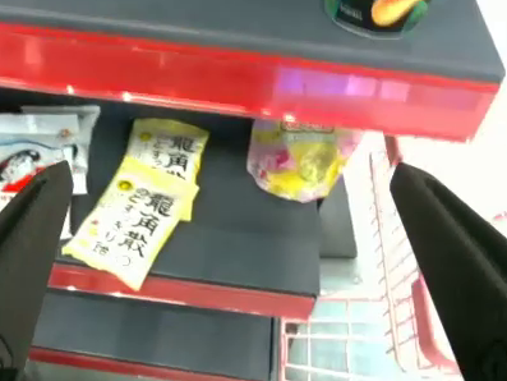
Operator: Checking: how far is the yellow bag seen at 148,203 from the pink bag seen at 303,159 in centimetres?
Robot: About 24.3 centimeters.
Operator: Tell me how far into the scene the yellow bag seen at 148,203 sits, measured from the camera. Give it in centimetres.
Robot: About 65.4 centimeters.
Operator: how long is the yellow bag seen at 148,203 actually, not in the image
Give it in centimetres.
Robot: About 18.1 centimeters.
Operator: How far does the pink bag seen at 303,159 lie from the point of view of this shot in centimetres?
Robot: About 61.5 centimeters.
